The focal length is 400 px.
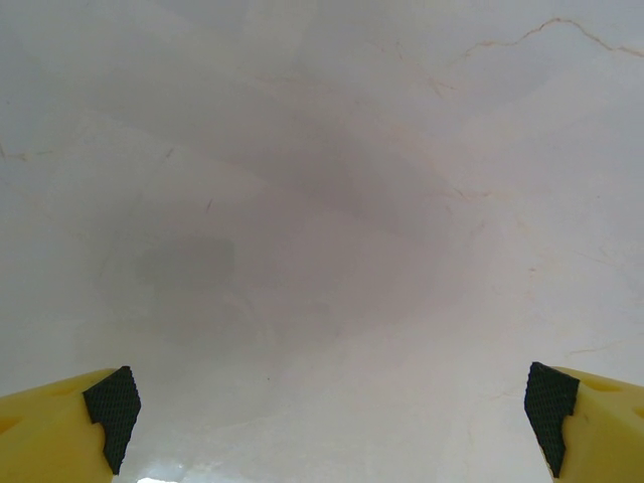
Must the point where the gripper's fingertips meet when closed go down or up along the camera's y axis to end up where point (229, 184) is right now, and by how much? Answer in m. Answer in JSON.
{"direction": "up", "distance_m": 0.055}

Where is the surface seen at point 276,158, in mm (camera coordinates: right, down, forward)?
(-17, -31, 148)

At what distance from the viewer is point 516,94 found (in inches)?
7.33

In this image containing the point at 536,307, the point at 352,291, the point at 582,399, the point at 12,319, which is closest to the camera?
the point at 582,399

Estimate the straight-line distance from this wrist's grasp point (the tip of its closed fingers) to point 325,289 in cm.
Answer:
6.0

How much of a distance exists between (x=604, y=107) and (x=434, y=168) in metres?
0.112

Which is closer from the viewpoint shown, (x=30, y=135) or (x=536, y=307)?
(x=30, y=135)

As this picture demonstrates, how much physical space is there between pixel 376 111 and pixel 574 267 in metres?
0.123

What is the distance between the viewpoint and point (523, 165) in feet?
0.607

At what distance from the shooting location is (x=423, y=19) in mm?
172

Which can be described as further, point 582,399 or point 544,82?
point 544,82

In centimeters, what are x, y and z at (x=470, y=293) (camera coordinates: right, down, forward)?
(6.4, 2.3, 17.1)

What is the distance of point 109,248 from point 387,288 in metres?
0.102

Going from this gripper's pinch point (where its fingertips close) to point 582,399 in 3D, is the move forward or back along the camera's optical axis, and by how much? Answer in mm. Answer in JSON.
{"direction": "back", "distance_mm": 19}

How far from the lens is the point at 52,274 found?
12.4cm

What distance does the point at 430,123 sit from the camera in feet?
0.558

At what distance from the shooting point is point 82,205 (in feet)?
0.418

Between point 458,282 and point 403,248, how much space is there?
3.0 centimetres

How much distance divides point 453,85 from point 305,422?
0.154m

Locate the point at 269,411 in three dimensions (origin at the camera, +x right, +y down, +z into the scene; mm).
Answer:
(-19, 61, 142)

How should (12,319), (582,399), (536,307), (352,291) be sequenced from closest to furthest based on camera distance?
(582,399)
(12,319)
(352,291)
(536,307)

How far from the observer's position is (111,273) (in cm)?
12.9

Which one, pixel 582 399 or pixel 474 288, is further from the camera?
pixel 474 288

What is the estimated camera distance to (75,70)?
0.423 feet

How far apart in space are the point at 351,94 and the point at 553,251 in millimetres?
121

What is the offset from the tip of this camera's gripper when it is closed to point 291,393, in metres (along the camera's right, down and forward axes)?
(-0.013, 0.021, 0.051)

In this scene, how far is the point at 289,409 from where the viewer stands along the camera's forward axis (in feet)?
0.473
